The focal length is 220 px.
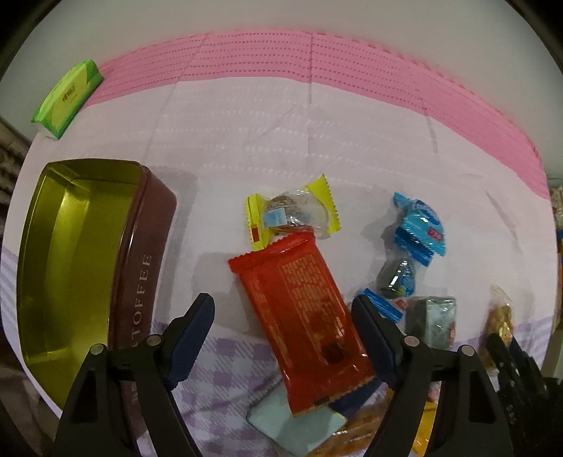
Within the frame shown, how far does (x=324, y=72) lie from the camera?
19.1cm

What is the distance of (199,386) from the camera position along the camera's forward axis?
0.128m

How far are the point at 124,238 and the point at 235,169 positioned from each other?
0.321ft

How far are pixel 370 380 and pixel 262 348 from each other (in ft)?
0.258

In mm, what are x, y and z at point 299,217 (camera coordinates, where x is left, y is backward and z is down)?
(-11, -138, -13)

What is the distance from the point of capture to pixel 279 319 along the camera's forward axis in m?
0.128

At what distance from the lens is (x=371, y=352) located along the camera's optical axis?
0.263 ft

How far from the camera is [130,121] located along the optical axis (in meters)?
0.177

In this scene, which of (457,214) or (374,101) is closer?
(457,214)

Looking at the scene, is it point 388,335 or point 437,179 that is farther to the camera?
point 437,179

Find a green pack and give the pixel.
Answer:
(67, 96)

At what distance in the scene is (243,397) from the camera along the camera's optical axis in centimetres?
12.7

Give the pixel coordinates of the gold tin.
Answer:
(70, 256)

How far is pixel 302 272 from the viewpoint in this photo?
13.7cm

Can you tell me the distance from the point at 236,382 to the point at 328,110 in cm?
24.4

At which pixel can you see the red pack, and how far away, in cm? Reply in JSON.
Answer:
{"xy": [302, 320], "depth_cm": 12.6}

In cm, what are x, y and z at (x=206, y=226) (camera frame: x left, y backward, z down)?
(5.5, -15.3, -0.8)

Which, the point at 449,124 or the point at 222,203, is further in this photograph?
the point at 449,124

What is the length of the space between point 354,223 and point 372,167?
5.5 centimetres

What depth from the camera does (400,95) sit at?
0.189 metres
